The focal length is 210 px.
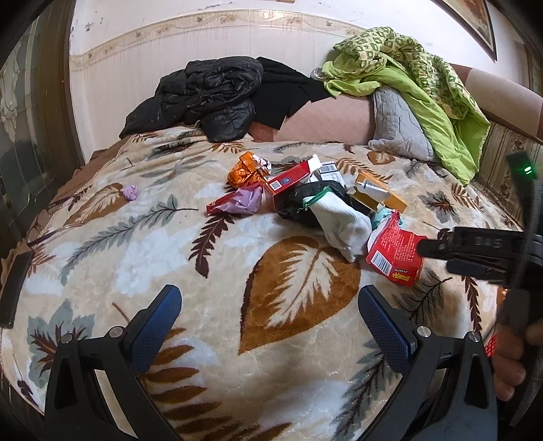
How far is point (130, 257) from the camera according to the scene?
0.684 feet

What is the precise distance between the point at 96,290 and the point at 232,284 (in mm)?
163

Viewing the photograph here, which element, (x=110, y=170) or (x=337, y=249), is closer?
(x=337, y=249)

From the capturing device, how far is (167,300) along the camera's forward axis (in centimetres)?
9.0

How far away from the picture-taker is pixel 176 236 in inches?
9.76

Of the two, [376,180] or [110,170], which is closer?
[376,180]

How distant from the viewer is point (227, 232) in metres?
0.265

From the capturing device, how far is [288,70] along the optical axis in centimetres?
68.3

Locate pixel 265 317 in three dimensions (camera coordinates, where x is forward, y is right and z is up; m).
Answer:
(0.171, -0.005, -0.080)

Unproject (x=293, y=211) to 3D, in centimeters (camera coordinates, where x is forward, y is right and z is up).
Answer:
(27.0, 3.0, 1.9)

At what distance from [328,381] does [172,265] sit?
191mm

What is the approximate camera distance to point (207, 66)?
1.773ft

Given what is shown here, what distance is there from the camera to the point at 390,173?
46.0 centimetres

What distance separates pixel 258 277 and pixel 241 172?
0.614 ft

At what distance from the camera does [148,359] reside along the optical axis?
0.206 ft

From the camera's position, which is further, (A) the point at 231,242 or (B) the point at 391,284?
(A) the point at 231,242

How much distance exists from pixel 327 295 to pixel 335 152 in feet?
1.587

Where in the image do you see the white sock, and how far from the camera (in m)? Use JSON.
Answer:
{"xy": [343, 223], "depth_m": 0.210}

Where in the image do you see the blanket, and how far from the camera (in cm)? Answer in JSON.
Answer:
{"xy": [142, 271], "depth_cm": 19.5}

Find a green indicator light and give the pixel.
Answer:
(527,169)
